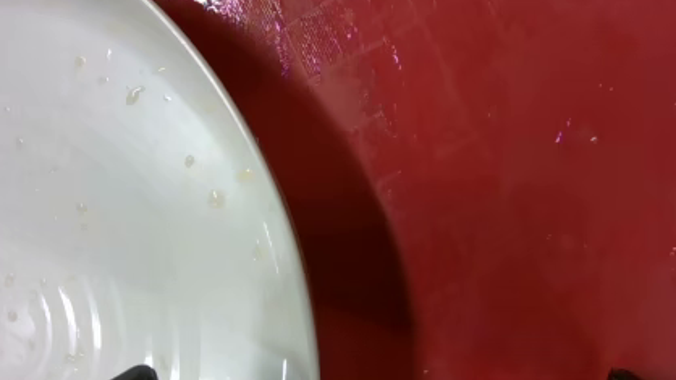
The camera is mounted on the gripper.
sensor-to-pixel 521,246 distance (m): 0.10
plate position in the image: 78,202
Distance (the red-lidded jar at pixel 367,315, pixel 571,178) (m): Not in view
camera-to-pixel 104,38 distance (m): 0.12
